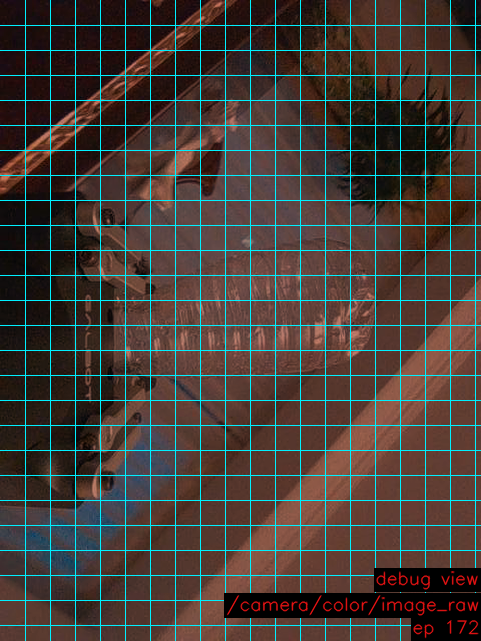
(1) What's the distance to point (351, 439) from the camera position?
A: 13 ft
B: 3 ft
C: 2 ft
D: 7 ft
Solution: D
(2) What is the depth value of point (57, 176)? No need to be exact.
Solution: 1 ft
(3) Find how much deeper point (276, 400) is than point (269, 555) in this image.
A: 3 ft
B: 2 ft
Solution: A
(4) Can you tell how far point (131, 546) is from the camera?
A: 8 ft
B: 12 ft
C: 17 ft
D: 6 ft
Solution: A
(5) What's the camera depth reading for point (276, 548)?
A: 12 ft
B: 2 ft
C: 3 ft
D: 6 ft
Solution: D
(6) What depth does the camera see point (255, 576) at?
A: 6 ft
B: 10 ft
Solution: A
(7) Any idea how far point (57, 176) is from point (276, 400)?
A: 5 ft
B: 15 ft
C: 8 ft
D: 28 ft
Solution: C
